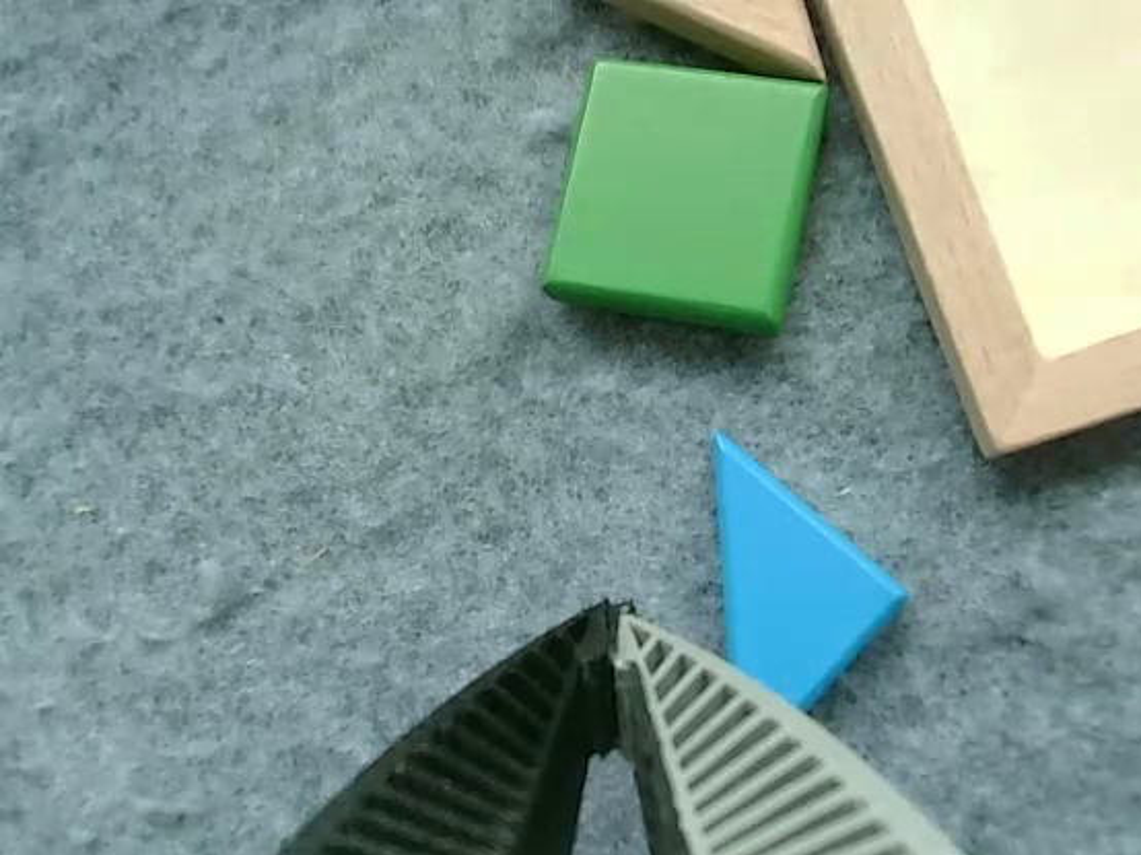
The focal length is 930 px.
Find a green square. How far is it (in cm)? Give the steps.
Location: (693, 163)
Opposite edges: (662, 316), (706, 71)
Apparent size = √((706 - 662)² + (316 - 71)²) = 249 px
Real size ≈ 3.5 cm
Depth = focal length × real size / apparent size = 930 × 3.5 / 249 = 13.1 cm
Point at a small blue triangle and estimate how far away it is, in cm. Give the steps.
Location: (808, 598)
Opposite edges: (726, 618), (815, 513)
Apparent size = √((815 - 726)² + (618 - 513)²) = 138 px
Real size ≈ 1.9 cm
Depth = focal length × real size / apparent size = 930 × 1.9 / 138 = 12.8 cm
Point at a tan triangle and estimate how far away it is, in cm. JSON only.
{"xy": [767, 36], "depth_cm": 13.2}
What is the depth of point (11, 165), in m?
0.163
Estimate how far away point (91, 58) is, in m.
0.162
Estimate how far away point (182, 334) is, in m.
0.155
